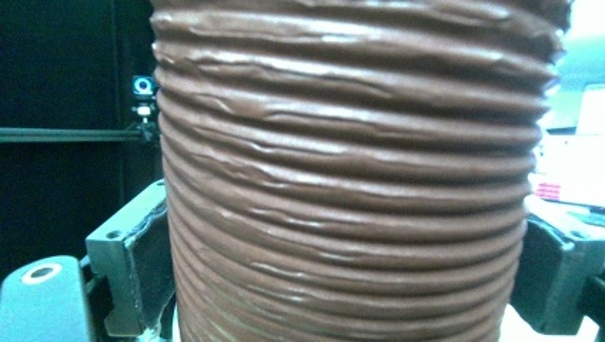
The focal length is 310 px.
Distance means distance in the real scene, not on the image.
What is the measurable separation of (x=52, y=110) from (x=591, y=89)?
2568 millimetres

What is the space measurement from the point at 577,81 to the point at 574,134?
0.391 metres

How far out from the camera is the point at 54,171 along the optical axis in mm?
1036

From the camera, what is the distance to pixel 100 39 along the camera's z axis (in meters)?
1.154

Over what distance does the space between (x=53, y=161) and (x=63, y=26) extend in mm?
457

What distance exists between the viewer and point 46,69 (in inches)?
39.06

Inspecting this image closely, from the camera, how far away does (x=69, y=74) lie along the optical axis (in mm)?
1058

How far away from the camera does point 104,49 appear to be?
1174 mm

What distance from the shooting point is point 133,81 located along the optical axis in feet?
4.176

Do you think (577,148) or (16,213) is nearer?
(16,213)

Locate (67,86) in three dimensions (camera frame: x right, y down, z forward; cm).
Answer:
(-80.4, -29.0, 105.7)

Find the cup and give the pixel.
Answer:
(350, 177)

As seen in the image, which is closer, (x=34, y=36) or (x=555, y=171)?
(x=34, y=36)

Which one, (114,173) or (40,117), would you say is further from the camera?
(114,173)

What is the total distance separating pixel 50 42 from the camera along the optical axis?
1.001 meters

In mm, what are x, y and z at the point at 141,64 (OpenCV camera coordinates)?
(-673, -446, 1298)

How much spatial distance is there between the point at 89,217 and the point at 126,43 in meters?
0.700

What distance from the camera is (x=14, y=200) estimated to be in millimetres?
934
